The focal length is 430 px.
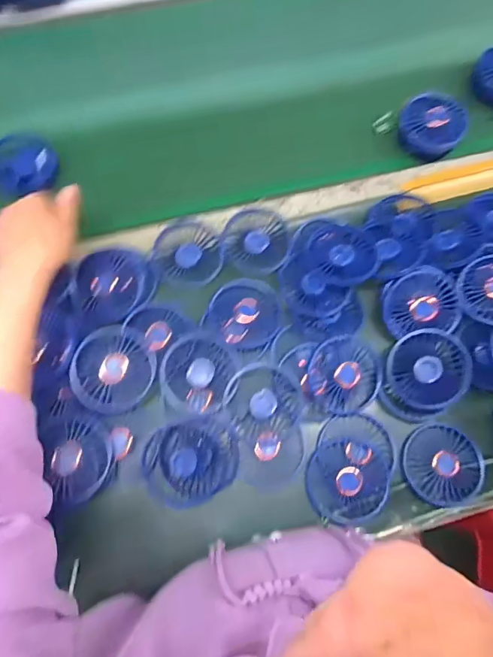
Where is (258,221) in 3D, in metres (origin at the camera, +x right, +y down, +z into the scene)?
(0.015, -0.141, 0.568)

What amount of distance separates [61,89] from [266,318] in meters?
0.44

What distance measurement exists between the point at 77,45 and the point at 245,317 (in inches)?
18.01

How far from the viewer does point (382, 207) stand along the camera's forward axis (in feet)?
1.83

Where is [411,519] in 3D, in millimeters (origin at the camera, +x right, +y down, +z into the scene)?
(183, 211, 479)

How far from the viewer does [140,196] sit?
0.71m

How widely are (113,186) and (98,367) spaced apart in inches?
13.51

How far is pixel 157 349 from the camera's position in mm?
494

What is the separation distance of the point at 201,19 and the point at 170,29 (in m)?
0.05

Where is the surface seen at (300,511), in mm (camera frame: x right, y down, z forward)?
(58, 198, 467)

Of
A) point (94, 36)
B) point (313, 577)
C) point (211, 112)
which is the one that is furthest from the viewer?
point (211, 112)

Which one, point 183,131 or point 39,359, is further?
point 183,131

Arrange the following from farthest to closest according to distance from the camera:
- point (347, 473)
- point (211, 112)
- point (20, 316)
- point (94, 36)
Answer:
1. point (211, 112)
2. point (94, 36)
3. point (347, 473)
4. point (20, 316)

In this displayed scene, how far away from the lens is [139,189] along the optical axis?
707 mm

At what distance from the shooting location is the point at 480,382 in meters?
0.52

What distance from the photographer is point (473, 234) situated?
1.766 ft

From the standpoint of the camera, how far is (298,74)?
67.9 centimetres

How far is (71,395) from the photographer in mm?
472

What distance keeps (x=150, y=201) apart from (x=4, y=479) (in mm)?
520

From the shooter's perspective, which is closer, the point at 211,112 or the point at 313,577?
the point at 313,577

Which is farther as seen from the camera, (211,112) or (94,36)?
(211,112)

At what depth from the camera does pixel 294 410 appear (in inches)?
19.47

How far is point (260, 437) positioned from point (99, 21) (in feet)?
1.99
